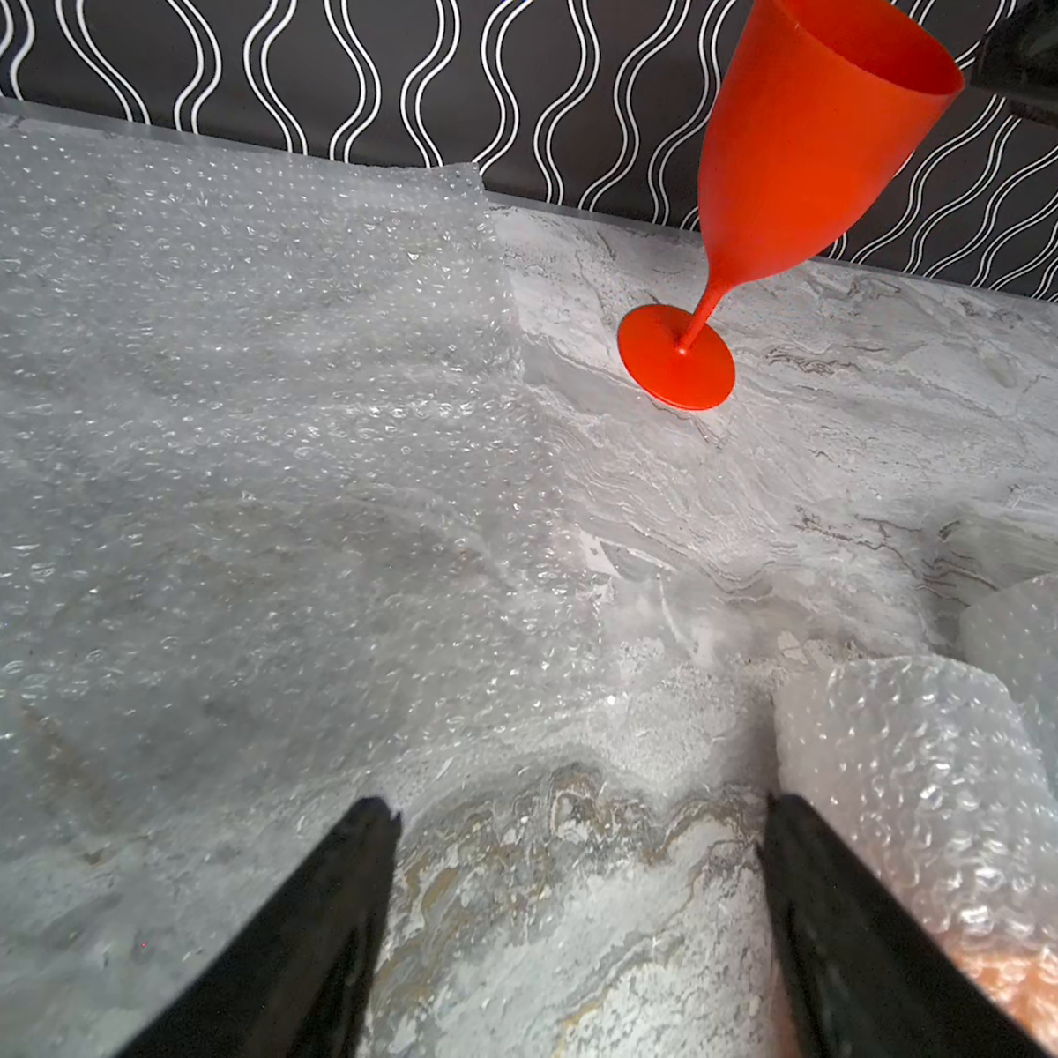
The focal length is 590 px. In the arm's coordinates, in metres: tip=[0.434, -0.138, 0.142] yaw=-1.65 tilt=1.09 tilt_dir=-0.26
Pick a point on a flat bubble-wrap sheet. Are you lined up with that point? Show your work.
Flat bubble-wrap sheet: pixel (117, 412)
Where the gripper would land if lowered vertically: (463, 885)
Offset right in the picture ≈ -0.154 m
Offset up in the picture ≈ 0.148 m
Picture right, in the arm's axes = (cos(yaw), sin(yaw)) = (cos(-1.65), sin(-1.65)) = (-0.079, -0.997)
Picture up, in the arm's axes = (-sin(yaw), cos(yaw)) = (0.997, -0.079)
Move = offset right × picture right + offset up × picture up = -0.154 × (-0.079, -0.997) + 0.148 × (0.997, -0.079) = (0.160, 0.142) m
Goal = tip + move = (0.434, -0.138) + (0.160, 0.142) = (0.594, 0.004) m
Distance to move = √(0.160² + 0.142²) = 0.214 m
Lined up (within 0.02 m)? 0.214 ≥ 0.02, so no
